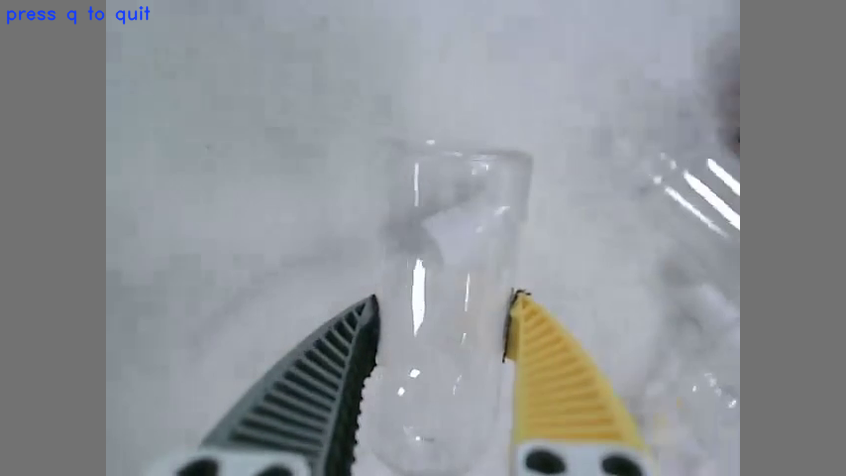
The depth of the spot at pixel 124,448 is 0.185m.
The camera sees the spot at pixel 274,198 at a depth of 0.184m.
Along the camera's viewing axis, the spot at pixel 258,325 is 0.187m out.
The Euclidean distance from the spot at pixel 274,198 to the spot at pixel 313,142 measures 0.028m.
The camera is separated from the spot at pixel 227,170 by 0.182m.
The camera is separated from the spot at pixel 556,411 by 0.091m.
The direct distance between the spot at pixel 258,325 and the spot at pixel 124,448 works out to 0.076m.
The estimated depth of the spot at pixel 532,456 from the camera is 0.079m.
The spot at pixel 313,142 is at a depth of 0.183m.
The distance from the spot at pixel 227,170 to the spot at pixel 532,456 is 0.157m.
